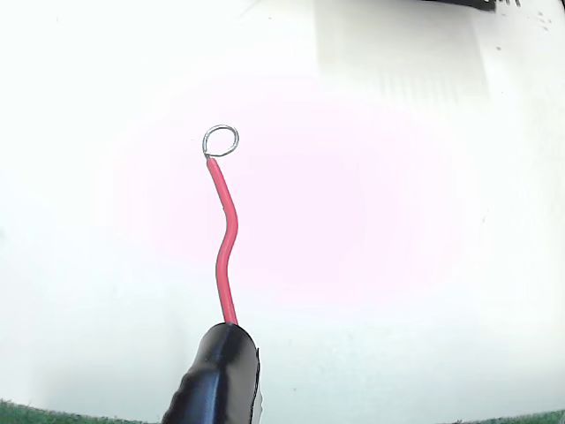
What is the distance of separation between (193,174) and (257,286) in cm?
5.8

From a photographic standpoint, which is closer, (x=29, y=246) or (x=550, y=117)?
(x=29, y=246)

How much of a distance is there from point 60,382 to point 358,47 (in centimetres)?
21.5

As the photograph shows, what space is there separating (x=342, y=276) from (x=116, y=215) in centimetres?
9.9

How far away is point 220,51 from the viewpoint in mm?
292

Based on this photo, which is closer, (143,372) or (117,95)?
(143,372)

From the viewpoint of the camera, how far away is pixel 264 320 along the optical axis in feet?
0.78

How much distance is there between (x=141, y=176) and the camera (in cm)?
25.9

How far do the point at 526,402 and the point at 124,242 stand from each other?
7.22 inches

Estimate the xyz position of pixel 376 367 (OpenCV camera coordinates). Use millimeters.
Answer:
(31, 60, 233)

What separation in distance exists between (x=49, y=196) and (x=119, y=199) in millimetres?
34

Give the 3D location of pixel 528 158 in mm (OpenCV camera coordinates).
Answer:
(114, -28, 281)

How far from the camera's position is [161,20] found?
29.8 cm

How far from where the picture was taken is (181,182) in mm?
259

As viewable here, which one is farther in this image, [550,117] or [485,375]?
[550,117]

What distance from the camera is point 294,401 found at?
22.4cm

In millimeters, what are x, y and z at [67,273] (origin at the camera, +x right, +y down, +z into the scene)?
(-97, 25, 237)

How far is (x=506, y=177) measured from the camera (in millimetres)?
275

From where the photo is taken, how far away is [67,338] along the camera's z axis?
0.23 metres

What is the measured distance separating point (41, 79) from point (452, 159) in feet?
0.68

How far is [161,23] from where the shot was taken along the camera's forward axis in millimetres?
298
